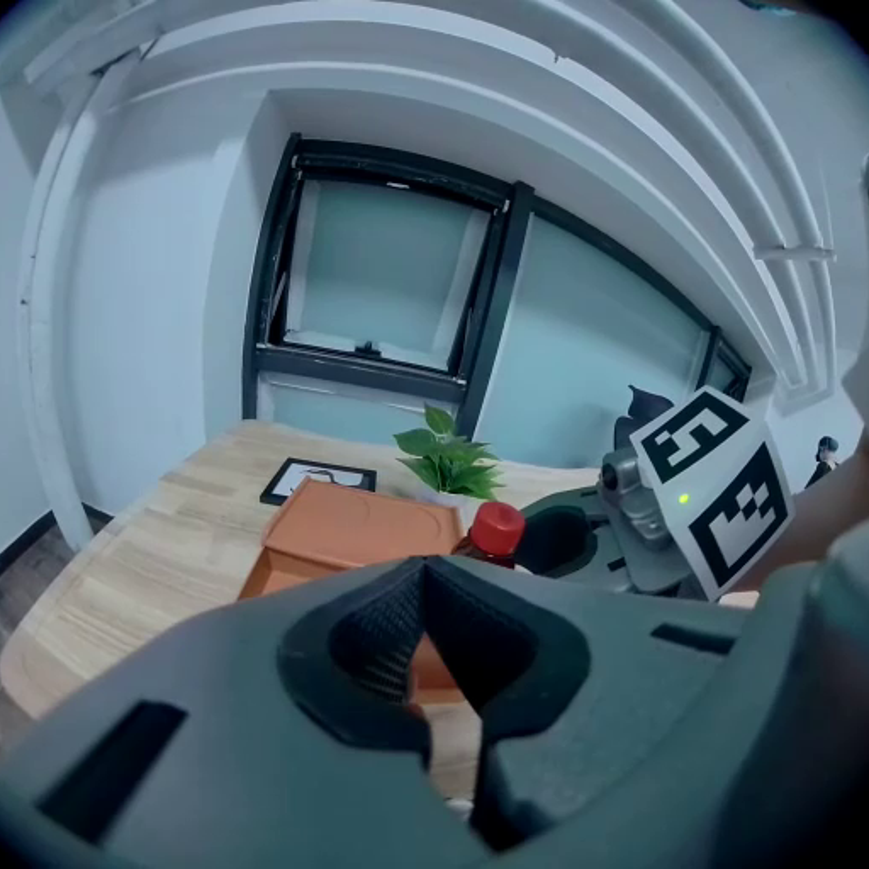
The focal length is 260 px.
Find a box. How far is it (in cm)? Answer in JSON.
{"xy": [352, 527], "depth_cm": 31.7}
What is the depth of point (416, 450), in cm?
39.9
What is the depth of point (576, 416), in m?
1.26
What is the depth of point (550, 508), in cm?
17.6
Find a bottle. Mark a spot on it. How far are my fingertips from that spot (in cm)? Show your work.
Where the fingertips would meet: pixel (436, 552), depth ≈ 11.0 cm
Bottle: pixel (493, 530), depth ≈ 14.2 cm
Forward = object depth - fingertip depth = 14.2 - 11.0 = 3.2 cm
Right of the fingertips ≈ 3.5 cm
Down from the fingertips ≈ 0.3 cm
Total distance = √(forward² + right² + down²) = √(3.2² + 3.5² + 0.3²) = 4.8 cm
